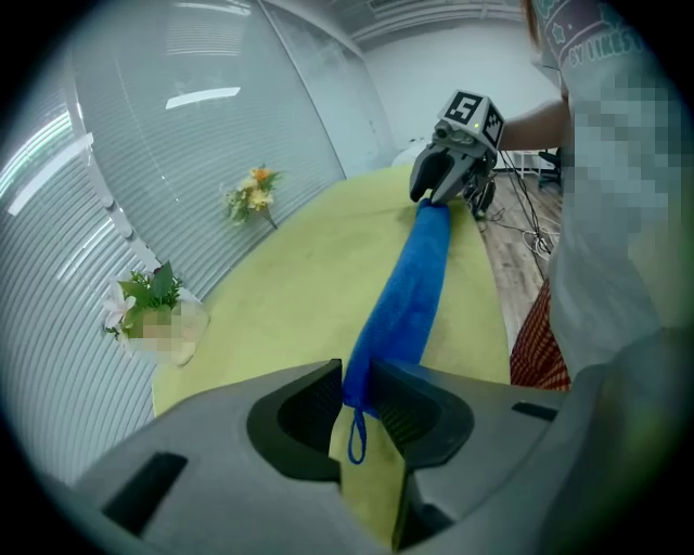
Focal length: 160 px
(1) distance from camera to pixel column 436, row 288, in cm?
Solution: 14.6
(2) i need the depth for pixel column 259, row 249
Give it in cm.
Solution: 47.3
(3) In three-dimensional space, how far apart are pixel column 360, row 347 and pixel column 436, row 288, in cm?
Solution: 8.9
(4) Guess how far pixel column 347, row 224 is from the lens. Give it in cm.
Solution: 34.8
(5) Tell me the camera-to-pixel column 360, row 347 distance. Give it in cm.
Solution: 11.9
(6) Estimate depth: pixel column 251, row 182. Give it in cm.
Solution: 43.3
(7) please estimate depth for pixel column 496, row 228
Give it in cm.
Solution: 124.3
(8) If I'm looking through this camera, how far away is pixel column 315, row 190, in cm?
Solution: 78.1
